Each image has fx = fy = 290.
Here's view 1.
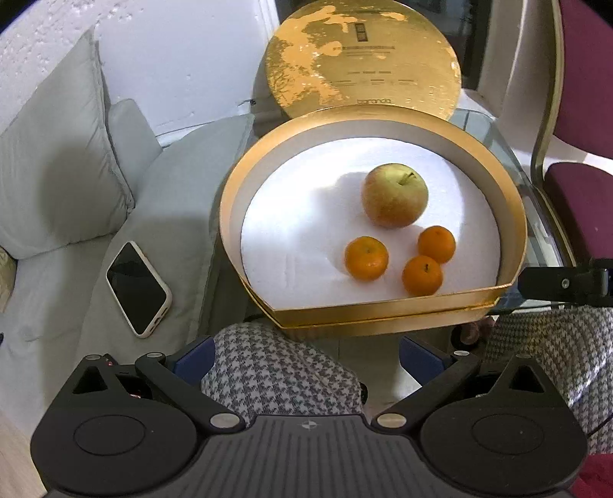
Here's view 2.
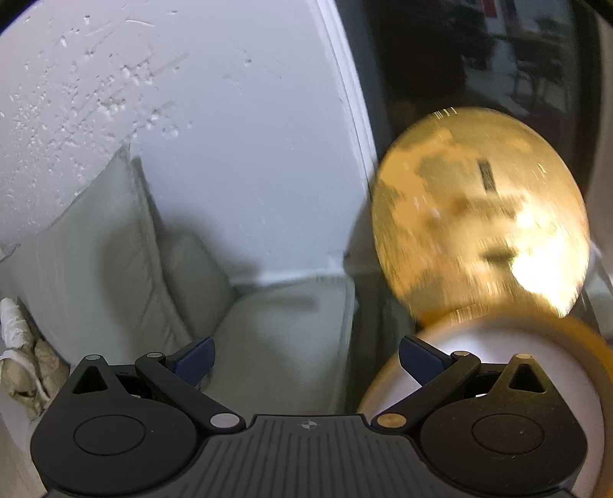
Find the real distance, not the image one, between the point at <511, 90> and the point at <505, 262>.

Around 0.324 metres

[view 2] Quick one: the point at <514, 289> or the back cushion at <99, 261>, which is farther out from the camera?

The back cushion at <99, 261>

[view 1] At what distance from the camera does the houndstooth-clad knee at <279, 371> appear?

Around 0.253 metres

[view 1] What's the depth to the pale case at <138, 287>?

Around 0.346 metres

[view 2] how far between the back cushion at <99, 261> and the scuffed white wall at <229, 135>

Around 0.316 metres

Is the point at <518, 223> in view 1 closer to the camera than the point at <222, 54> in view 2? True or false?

True

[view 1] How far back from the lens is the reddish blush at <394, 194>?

Around 0.281 metres

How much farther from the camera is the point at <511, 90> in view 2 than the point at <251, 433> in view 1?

0.281 metres

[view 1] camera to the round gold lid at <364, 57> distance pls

Around 0.387 metres

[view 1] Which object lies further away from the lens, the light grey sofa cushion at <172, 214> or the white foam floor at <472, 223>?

The light grey sofa cushion

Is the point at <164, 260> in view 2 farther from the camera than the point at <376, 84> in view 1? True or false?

True

